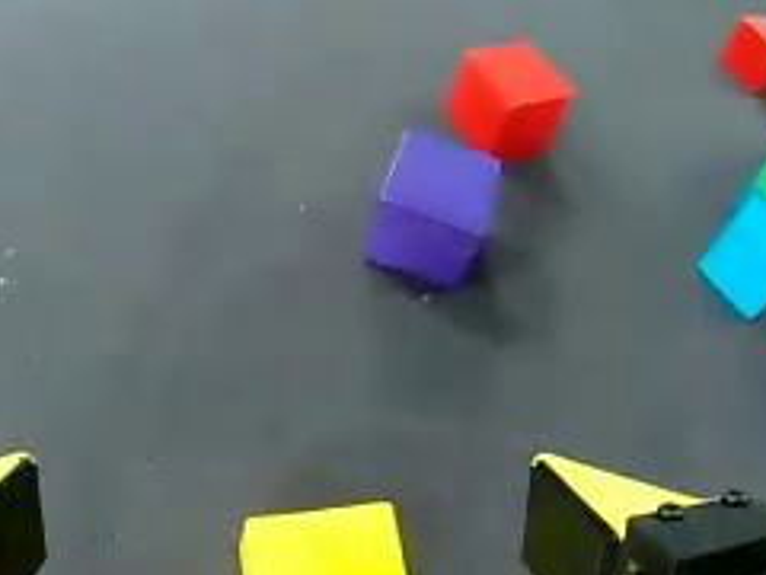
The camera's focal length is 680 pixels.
I'm curious how wide the purple cube at column 432, row 222 is.
(A) 0.030 m (B) 0.061 m
(A) 0.030 m
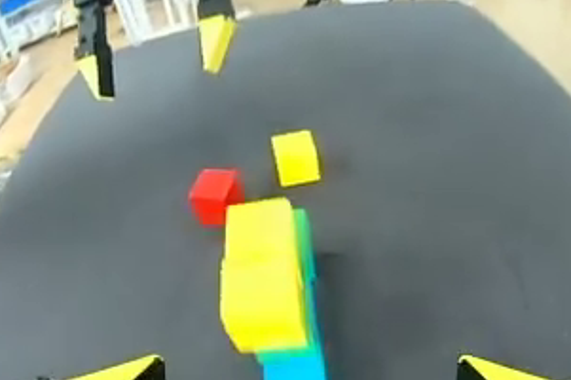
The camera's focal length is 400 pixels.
I'm curious how wide the red cube at column 219, row 187 is.
(A) 0.040 m (B) 0.019 m (C) 0.084 m (D) 0.009 m
(A) 0.040 m
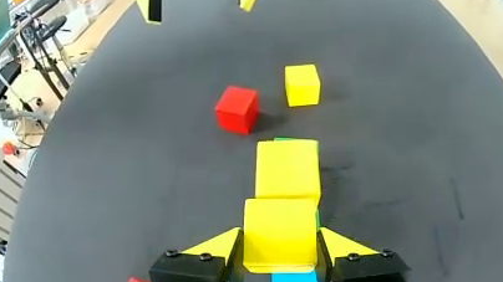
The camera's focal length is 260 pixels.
I'm curious how wide the yellow cube at column 301, row 80 is.
(A) 0.130 m (B) 0.259 m (C) 0.066 m (D) 0.033 m
(D) 0.033 m
